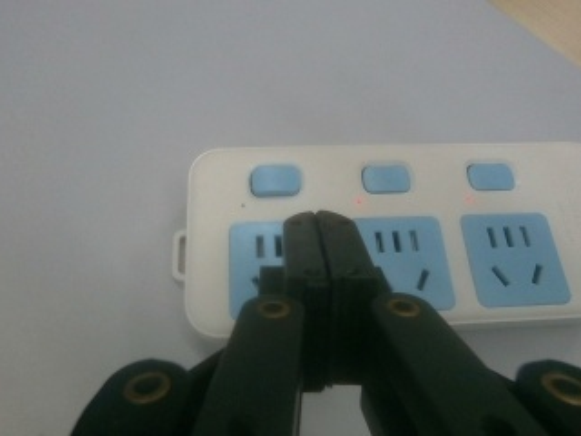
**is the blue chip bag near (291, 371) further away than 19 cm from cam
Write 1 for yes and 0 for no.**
I'd need a view that shows the blue chip bag, and this one doesn't.

**Let me know the depth of the surface at (425, 148). Answer in cm. Round it.**
Approximately 16 cm.

